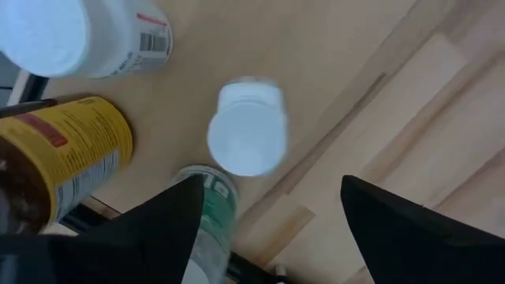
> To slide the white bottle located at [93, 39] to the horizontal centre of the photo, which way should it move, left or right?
right
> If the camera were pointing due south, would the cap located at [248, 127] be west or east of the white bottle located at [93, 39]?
west
